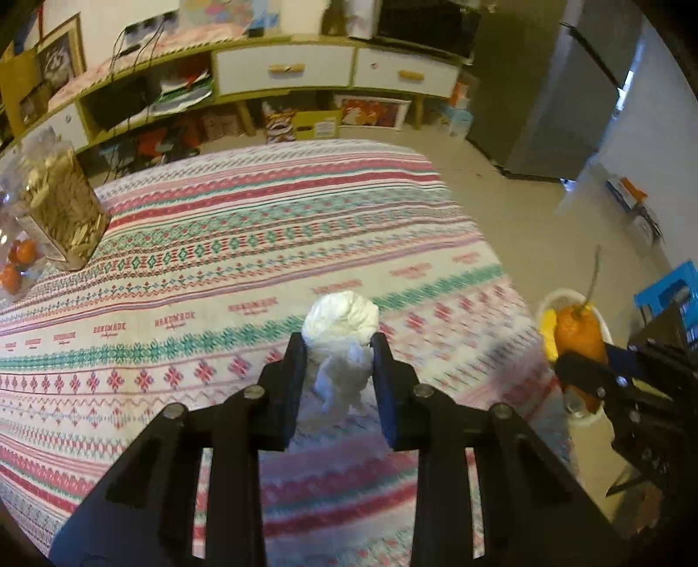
<question>Please compute the straight-line distance between point column 527, row 81 and point column 343, row 148. I need it in m. Number only.</question>
<answer>1.016</answer>
<question>Work out how far point column 164, row 214 is from point column 145, row 148. I need it in m. Number only.</question>
<answer>0.779</answer>
<question>Which sits closer to the camera, point column 527, row 81 or point column 164, row 214, in this frame?</question>
<answer>point column 164, row 214</answer>
<question>Now find how far point column 391, row 397 is from point column 427, row 65. I need it in m. Number only.</question>
<answer>1.164</answer>
<question>From this vantage point, how far off is point column 343, row 148 (m)? Number only.</question>
<answer>0.337</answer>
<question>What's the depth of point column 406, row 486 in this frame (m)? Number only.</question>
<answer>0.137</answer>
<question>what is distance of point column 145, row 148 to the camera
I need it in m. Number only.</question>
<answer>0.700</answer>
